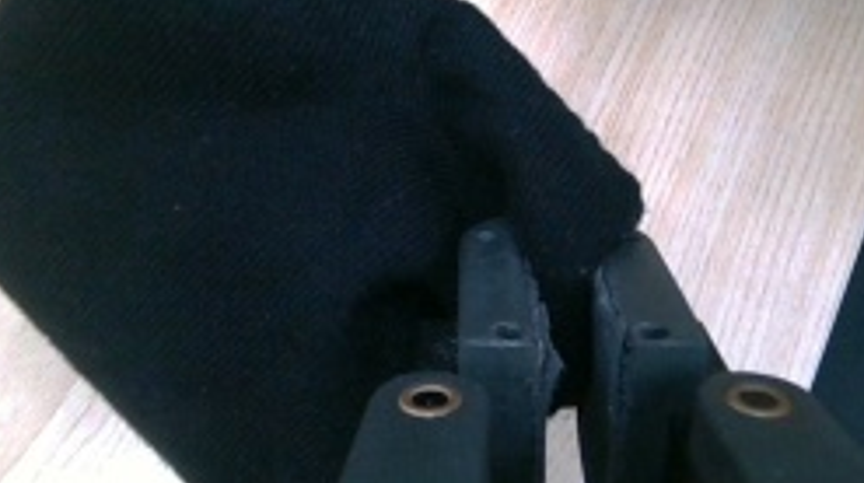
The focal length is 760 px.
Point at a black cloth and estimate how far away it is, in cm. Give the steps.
Position in the image: (229, 124)
Edge pixels: (79, 370), (457, 1)
Apparent size = √((457 - 79)² + (370 - 1)²) = 528 px
Real size ≈ 6.0 cm
Distance = focal length × real size / apparent size = 760 × 6.0 / 528 = 8.6 cm
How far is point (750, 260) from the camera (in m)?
0.14
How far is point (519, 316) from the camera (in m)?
0.08
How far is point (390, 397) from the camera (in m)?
0.07
